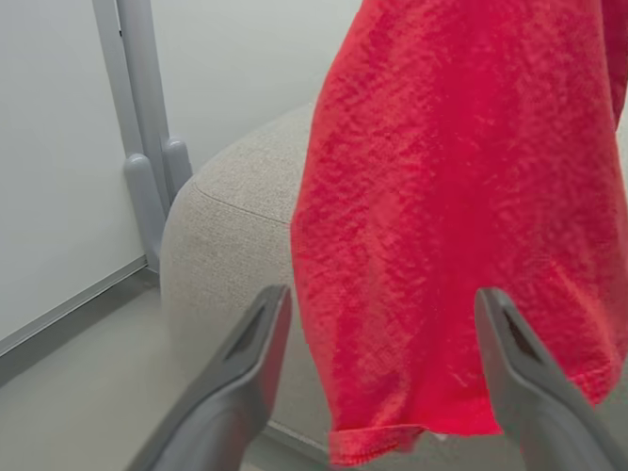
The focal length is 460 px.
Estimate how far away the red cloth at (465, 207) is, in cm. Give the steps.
True size ≈ 14.1 cm
Opposite edges: (298, 202), (626, 213)
Apparent size = sqrt((626 - 298)^2 + (213 - 202)^2) = 328 px
Distance from the camera = focal length * true size / apparent size = 460 * 14.1 / 328 = 19.8 cm
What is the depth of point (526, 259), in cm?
19.7
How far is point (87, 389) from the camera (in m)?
0.59
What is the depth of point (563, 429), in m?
0.07
